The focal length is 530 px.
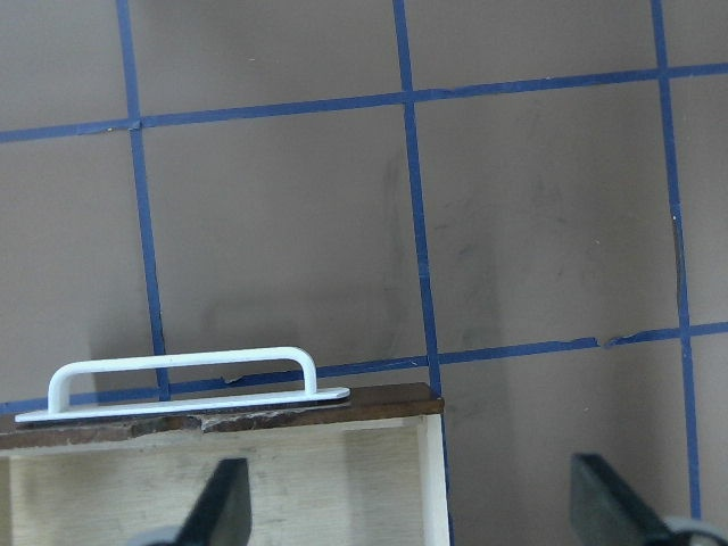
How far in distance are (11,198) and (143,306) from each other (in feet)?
0.49

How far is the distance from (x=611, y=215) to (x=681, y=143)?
0.308 feet

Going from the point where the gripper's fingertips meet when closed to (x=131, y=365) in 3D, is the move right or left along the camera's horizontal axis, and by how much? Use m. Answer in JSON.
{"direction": "left", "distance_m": 0.160}

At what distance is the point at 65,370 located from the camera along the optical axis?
1.069 ft

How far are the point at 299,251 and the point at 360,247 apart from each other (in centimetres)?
5.5

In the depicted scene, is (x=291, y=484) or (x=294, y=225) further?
(x=294, y=225)

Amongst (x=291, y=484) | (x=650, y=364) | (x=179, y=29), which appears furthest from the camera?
(x=650, y=364)

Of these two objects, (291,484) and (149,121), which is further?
(149,121)

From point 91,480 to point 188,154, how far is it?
0.27 metres

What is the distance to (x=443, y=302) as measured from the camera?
0.48 metres

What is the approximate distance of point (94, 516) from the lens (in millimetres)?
357

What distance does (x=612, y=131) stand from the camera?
1.584 ft

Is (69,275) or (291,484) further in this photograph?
(69,275)

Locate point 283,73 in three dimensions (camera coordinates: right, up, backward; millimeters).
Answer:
(-77, 175, -468)

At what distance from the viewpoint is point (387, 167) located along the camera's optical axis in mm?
475

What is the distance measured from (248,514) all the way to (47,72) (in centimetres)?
46.8

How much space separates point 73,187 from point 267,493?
313mm

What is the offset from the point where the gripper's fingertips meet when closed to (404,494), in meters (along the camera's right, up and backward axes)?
(0.013, -0.097, -0.207)

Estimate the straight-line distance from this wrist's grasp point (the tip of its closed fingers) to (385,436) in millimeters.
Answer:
217

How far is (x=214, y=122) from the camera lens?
0.47 meters

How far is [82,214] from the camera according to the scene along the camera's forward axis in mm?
464

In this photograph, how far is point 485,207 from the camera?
18.91 inches

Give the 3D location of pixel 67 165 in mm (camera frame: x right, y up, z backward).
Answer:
(-267, 92, -462)

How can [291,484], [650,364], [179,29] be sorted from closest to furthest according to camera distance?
[291,484] → [179,29] → [650,364]

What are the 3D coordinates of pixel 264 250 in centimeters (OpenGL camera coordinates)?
(-9.5, 1.7, -47.3)

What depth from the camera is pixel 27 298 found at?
0.46m

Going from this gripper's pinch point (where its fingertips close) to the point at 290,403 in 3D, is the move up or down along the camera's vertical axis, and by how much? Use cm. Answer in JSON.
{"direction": "down", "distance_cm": 2.2}
